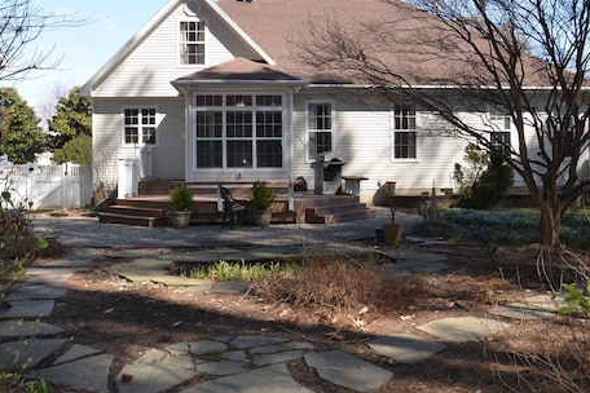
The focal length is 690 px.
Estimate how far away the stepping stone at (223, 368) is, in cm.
447.3
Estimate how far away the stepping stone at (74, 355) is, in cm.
473.8
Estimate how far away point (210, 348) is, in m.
4.930
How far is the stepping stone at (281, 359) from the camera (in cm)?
468.4
